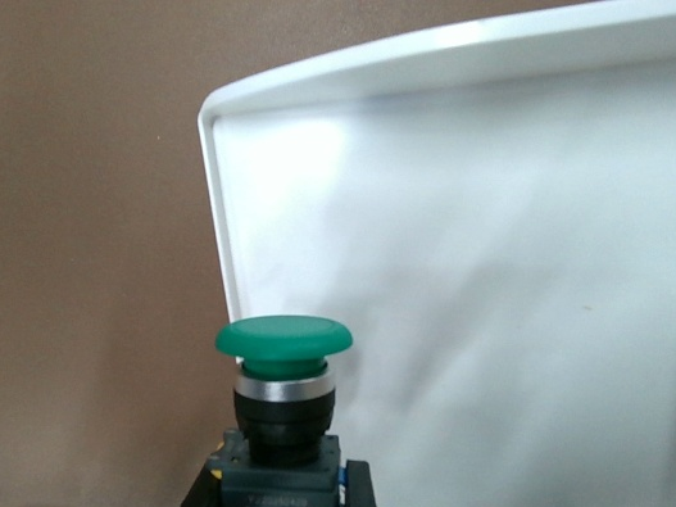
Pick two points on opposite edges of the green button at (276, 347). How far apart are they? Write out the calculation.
Actual size ≈ 4.0 cm
Opposite edges: (217, 347), (348, 347)
Apparent size = 348 - 217 = 131 px
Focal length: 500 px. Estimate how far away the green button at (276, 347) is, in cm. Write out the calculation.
Depth = focal length · actual size / apparent size = 500 · 4.0 / 131 = 15.3 cm
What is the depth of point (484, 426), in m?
0.254
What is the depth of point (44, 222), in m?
0.281
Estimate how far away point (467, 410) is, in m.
0.253
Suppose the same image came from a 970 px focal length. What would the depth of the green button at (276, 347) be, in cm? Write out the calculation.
Depth = focal length · actual size / apparent size = 970 · 4.0 / 131 = 29.6 cm
